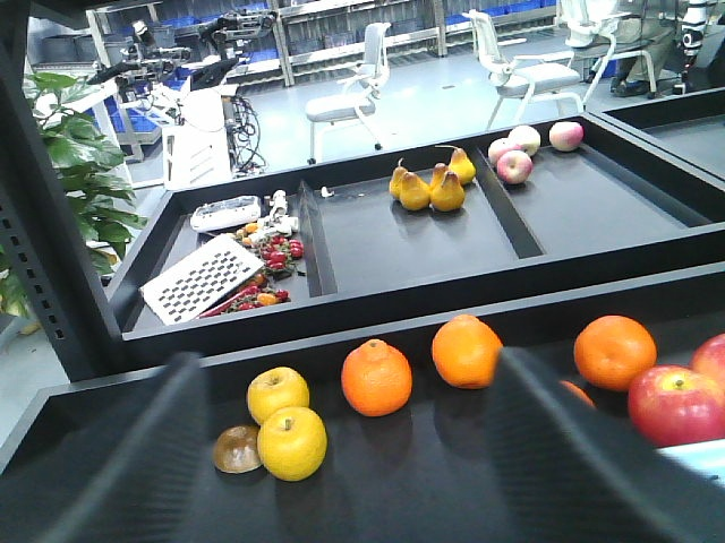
I'm trying to tell which is farther from the camera, the surface at (x=274, y=460) or the surface at (x=87, y=171).
(A) the surface at (x=87, y=171)
(B) the surface at (x=274, y=460)
Answer: (A) the surface at (x=87, y=171)
From where the camera is, is the surface at (x=155, y=242) the more distant one compared to the surface at (x=91, y=143)?
(A) Yes
(B) No
Answer: (B) No
Give me the depth of the surface at (x=528, y=341).
(A) 2.7 feet
(B) 6.0 feet
(C) 1.8 feet
(D) 4.0 feet
Answer: (A) 2.7 feet
At what distance from the camera does the surface at (x=58, y=118) appear?
(A) 7.2 feet
(B) 4.6 feet
Answer: (A) 7.2 feet
Judge whether the surface at (x=269, y=420) lies more than 1 foot away from the camera.
(A) No
(B) Yes
Answer: (B) Yes
If I drew a straight line from the surface at (x=91, y=143) to the surface at (x=155, y=242), how long would it be?
(A) 1.7 feet
(B) 3.5 feet
Answer: (B) 3.5 feet
Let me check the distance from the surface at (x=528, y=341) to the surface at (x=58, y=118).
(A) 4.4 feet
(B) 6.7 feet
Answer: (B) 6.7 feet
